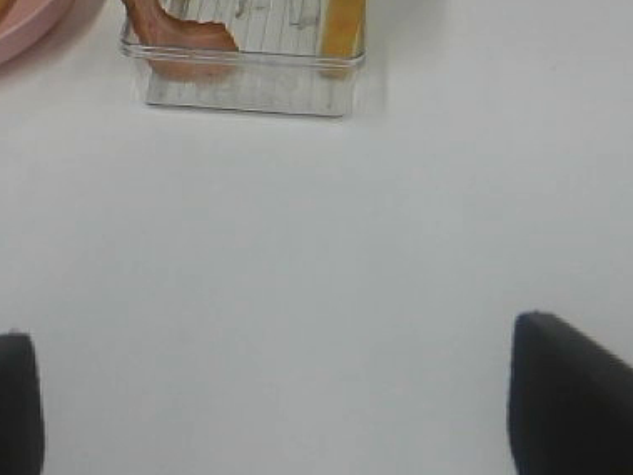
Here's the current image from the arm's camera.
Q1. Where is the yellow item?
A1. The yellow item is in the clear container.

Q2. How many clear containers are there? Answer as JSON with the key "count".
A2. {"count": 1}

Q3. Say the depth of the tabletop near (264, 226). Use millimetres. Reply in plain English.
A3. Its depth is about 428 mm.

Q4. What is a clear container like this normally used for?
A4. holding or storing things

Q5. Which lies at the greater depth: the spot at pixel (436, 283) or the spot at pixel (112, 34)? Reply in plain English.
A5. The spot at pixel (112, 34), it's more distant.

Q6. Need depth of the spot at pixel (573, 377) from the camera. Use millimetres. Reply in plain English.
A6. Maybe 103 mm.

